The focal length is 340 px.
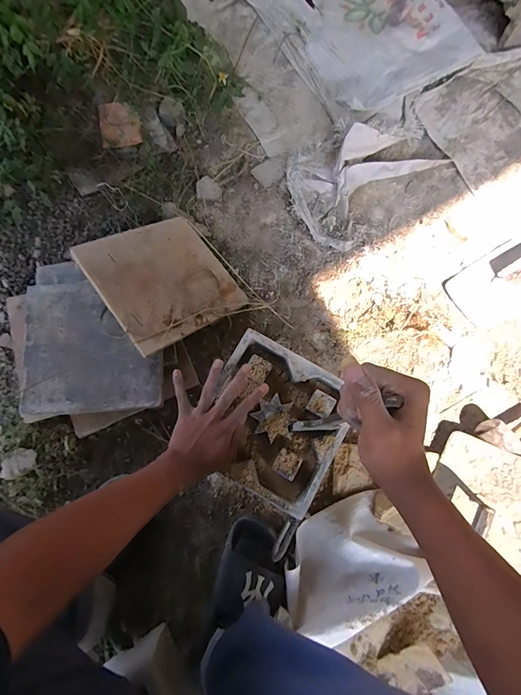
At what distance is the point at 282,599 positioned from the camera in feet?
1.934

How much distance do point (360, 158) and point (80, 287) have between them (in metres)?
0.666

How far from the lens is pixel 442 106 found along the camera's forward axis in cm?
84.5

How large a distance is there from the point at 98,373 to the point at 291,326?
386 mm

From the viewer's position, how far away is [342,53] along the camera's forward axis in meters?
0.864

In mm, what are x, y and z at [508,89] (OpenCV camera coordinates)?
(631, -657, 873)

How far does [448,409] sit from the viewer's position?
2.300ft

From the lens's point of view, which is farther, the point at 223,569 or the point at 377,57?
the point at 377,57

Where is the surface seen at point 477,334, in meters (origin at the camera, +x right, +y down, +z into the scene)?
(0.460, -0.028, 0.729)

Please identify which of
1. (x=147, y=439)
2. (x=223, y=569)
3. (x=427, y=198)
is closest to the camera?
(x=223, y=569)

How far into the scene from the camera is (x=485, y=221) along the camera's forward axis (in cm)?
78.9

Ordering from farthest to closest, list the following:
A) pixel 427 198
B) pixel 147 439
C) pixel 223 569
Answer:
1. pixel 427 198
2. pixel 147 439
3. pixel 223 569

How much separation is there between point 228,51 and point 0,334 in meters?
0.847

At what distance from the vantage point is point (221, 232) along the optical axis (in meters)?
0.774

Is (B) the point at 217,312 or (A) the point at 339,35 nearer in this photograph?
(B) the point at 217,312

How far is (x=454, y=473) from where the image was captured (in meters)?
0.645

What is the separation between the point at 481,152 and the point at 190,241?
2.385 ft

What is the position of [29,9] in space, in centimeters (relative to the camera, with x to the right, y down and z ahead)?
(-48.7, -71.4, 72.4)

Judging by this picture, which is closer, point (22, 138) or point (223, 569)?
point (223, 569)

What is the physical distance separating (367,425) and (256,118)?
83.0 centimetres

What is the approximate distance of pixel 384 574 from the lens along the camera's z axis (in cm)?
58.3

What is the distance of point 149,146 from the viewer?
2.536 feet

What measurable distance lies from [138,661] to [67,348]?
1.712 ft
